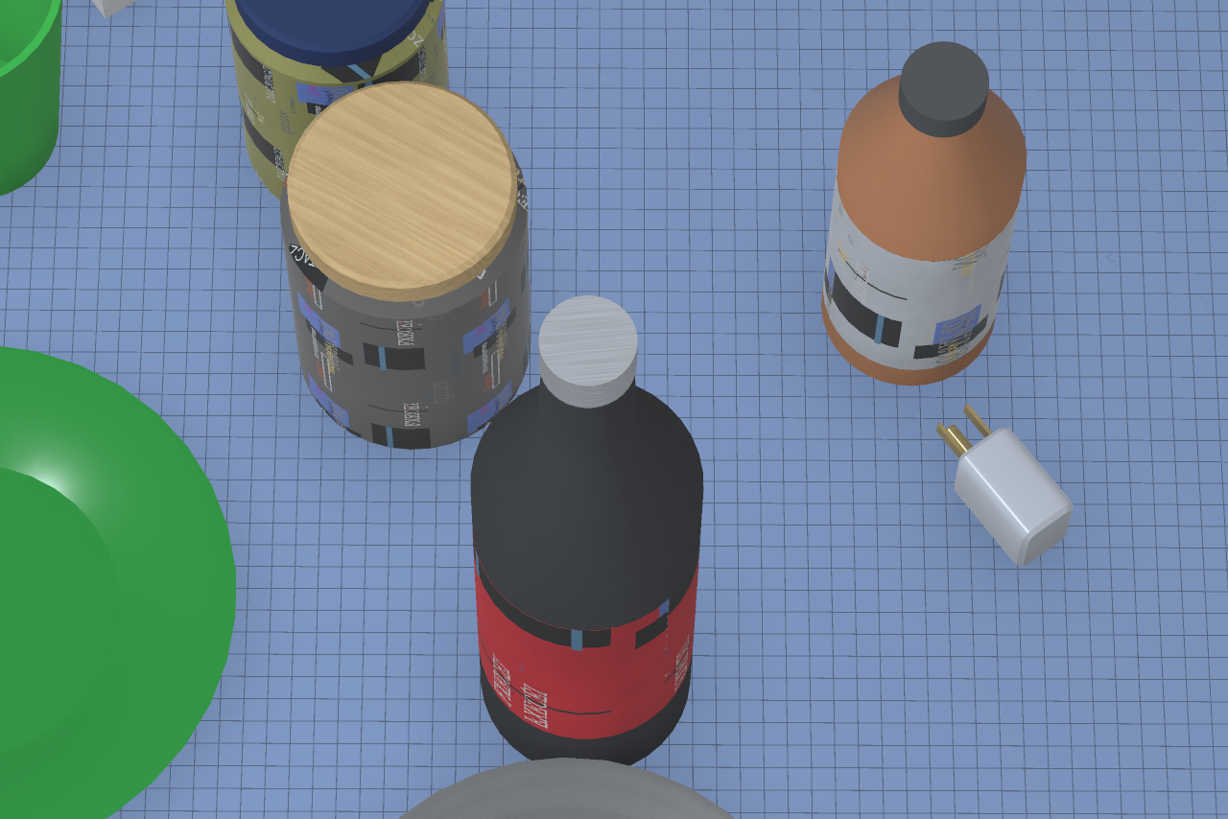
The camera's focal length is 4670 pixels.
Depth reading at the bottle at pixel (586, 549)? 4.9 feet.
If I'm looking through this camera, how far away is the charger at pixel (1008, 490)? 5.5 feet.
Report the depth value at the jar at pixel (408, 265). 5.2 feet.
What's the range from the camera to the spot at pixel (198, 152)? 5.8 feet.
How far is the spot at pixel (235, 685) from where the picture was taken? 5.5 feet.
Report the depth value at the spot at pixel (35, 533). 5.6 feet.
